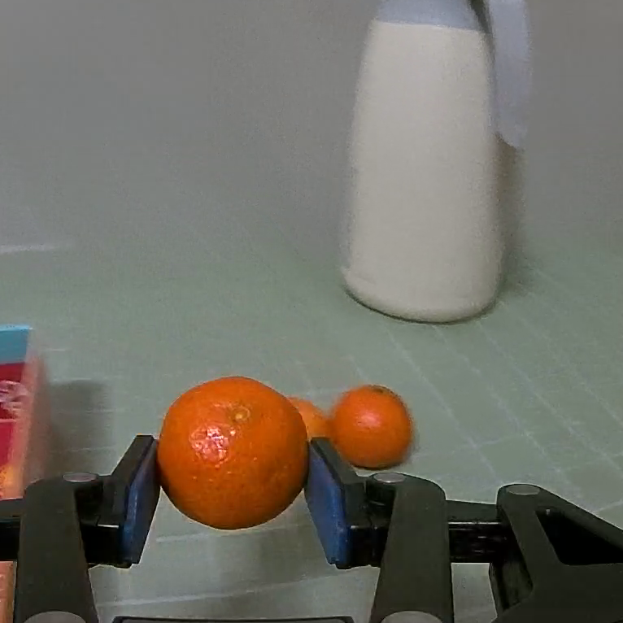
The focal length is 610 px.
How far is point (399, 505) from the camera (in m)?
0.095
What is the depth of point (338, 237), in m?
0.535
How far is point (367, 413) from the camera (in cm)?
28.1
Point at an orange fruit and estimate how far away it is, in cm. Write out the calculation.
Location: (232, 442)
Edges: (232, 376), (232, 529)
Span in pixels = 529 - 376 = 153 px
Physical span: about 3.6 cm
Distance from the camera = focal length * physical span / span in pixels = 610 * 3.6 / 153 = 14.4 cm
